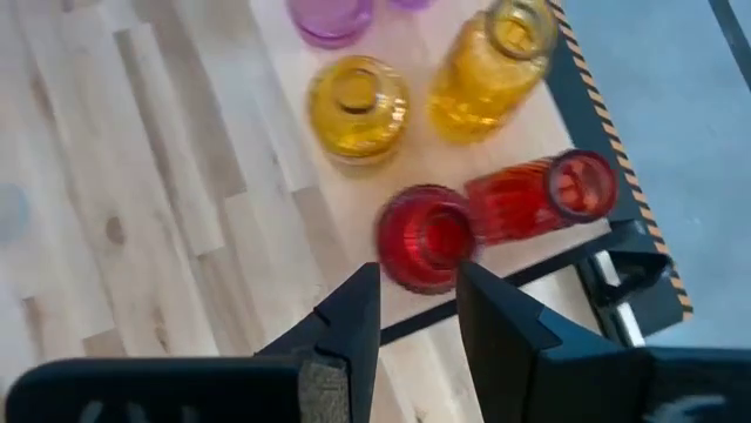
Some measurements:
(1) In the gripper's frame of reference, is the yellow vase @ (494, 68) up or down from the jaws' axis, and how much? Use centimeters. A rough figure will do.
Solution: It's 6 centimeters up in the gripper's frame.
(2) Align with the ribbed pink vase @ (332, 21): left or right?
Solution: Pretty sure it's left.
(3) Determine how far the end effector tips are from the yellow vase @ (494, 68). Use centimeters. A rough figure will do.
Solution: I'd put it at 14 centimeters.
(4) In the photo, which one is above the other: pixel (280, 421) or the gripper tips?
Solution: In the photo, the gripper tips are above pixel (280, 421).
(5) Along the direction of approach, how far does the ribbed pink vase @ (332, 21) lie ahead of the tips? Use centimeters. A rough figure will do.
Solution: Around 20 centimeters to go.
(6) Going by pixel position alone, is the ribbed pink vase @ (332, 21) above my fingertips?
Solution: Yes.
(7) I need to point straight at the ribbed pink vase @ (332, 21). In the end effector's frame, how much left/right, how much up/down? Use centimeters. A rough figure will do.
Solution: Shift 5 centimeters left and 9 centimeters up.
